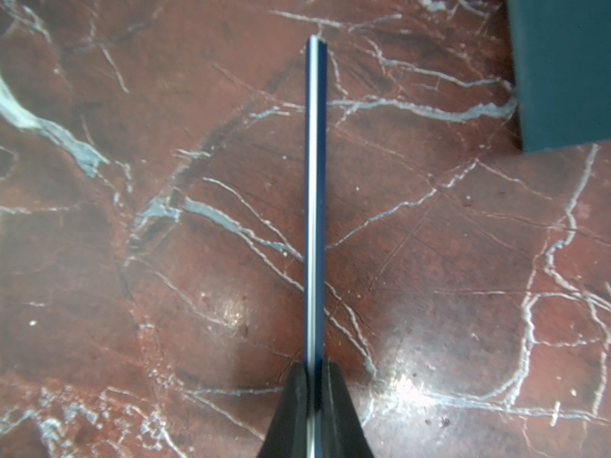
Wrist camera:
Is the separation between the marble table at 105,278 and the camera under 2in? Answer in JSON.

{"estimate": false}

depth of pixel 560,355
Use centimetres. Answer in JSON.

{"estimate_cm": 9.3}

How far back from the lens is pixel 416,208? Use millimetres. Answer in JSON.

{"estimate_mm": 91}

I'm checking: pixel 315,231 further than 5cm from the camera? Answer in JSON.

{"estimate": true}

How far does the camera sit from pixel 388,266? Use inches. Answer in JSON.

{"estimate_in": 3.7}

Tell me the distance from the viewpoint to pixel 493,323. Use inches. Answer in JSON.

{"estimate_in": 3.7}

